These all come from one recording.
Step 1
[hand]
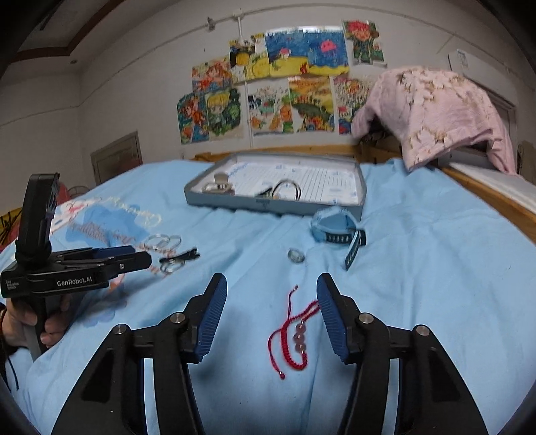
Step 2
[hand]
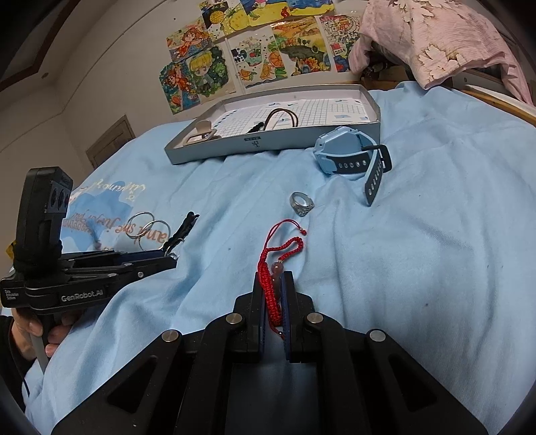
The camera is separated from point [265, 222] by 6in.
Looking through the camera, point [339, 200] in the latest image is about 5in away.
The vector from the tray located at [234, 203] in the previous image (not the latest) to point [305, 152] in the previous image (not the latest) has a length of 37in.
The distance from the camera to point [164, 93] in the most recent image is 42in.
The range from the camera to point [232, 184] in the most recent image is 8in.
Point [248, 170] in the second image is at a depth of 9in.
